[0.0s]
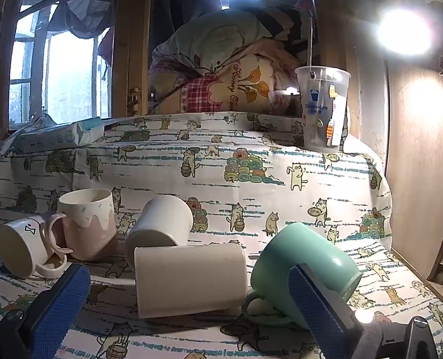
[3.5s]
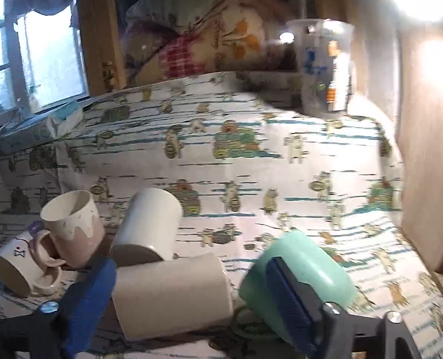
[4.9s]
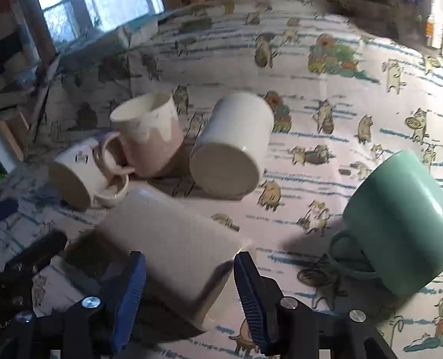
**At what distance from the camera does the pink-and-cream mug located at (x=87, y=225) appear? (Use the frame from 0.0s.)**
Approximately 27.3 centimetres

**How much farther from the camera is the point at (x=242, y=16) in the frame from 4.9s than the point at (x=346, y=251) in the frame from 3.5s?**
6.9 centimetres

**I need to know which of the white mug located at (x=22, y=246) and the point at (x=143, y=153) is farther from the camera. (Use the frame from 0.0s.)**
The point at (x=143, y=153)

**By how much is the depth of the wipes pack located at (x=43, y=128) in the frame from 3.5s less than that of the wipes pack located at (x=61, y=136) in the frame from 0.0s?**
5.5 centimetres

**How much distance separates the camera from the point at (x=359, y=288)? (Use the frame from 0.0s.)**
Approximately 26.1 centimetres

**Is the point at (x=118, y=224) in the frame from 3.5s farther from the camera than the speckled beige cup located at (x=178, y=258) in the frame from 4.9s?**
Yep

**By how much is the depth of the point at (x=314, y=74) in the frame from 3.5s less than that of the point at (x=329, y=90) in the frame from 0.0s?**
5.5 centimetres

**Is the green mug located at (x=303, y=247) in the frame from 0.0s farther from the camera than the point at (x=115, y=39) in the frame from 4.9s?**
Nope

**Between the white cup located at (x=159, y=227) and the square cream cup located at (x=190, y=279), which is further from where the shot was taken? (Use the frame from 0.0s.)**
The white cup

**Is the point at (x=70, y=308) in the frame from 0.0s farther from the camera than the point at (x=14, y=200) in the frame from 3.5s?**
Nope

